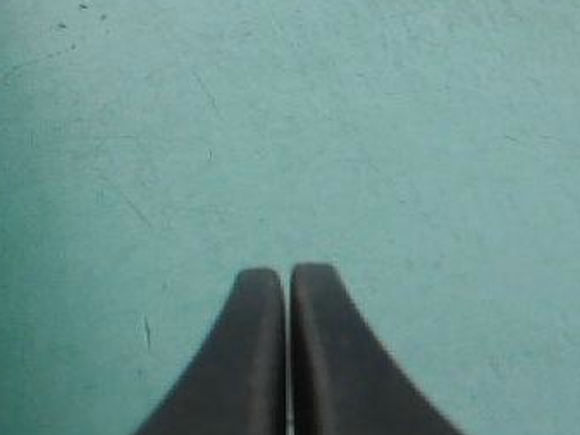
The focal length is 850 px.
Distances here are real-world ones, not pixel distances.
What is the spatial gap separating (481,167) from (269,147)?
79mm

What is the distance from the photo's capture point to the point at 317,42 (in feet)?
1.13

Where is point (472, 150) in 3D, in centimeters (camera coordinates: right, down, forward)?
(6.9, -2.5, 32.1)

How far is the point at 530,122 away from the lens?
329 mm

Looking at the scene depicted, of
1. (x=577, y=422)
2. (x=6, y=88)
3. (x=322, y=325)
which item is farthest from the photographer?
(x=6, y=88)

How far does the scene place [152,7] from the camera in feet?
1.15

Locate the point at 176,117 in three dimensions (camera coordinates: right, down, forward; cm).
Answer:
(-4.3, -3.8, 32.0)

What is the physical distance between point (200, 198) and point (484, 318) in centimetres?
10.4

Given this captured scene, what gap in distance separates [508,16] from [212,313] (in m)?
0.18

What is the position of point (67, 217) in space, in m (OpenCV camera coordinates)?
(-0.076, 0.000, 0.295)

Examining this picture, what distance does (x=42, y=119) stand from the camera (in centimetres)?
31.6

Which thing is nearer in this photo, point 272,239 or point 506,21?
point 272,239

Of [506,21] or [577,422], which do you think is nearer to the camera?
[577,422]

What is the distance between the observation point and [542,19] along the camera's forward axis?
0.36 meters

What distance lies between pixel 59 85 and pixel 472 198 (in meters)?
0.16

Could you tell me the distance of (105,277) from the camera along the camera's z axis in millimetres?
284

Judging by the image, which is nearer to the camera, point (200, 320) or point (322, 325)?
point (322, 325)

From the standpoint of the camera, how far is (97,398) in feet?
0.87

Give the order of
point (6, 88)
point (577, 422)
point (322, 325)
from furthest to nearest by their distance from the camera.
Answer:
point (6, 88), point (577, 422), point (322, 325)

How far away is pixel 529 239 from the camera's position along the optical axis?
302 millimetres

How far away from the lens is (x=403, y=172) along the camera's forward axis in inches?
12.33

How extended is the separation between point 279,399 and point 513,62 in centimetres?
27.8

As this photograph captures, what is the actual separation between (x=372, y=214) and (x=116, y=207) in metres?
0.09
